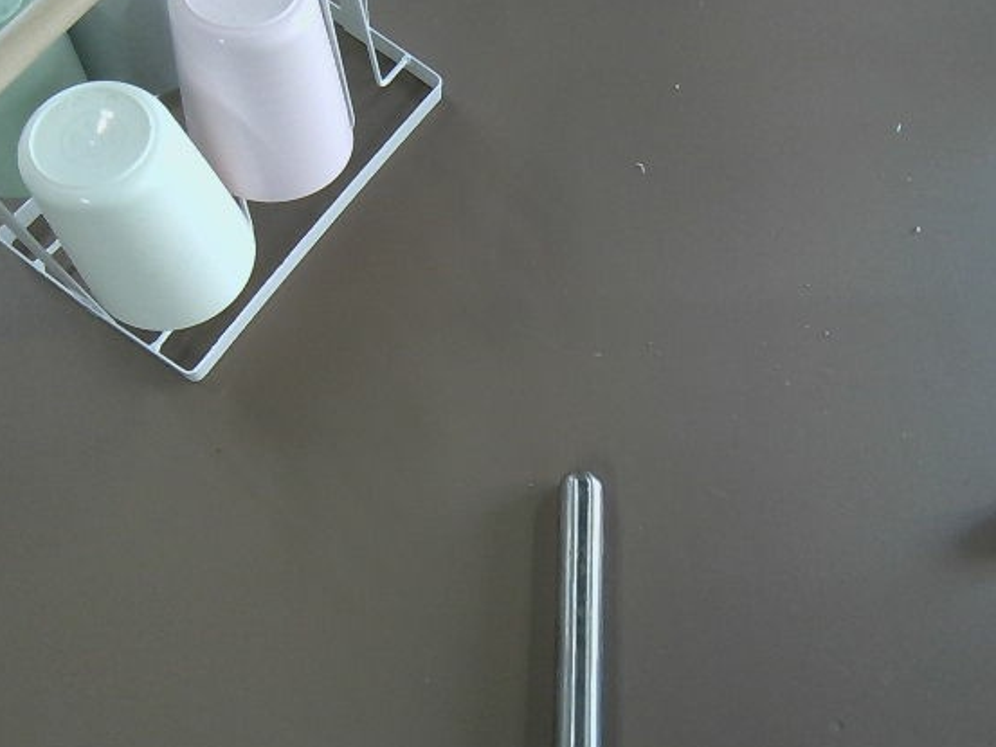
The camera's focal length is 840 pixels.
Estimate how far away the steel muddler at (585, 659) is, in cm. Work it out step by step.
True size ≈ 2.3 cm
Opposite edges: (557, 659), (602, 660)
Size in pixels = √((602 − 557)² + (660 − 659)²) = 45 px
Depth = focal length × true size / size in pixels = 840 × 2.3 / 45 = 42.9 cm
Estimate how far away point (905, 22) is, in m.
0.56
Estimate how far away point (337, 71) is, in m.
0.37
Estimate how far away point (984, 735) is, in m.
0.45
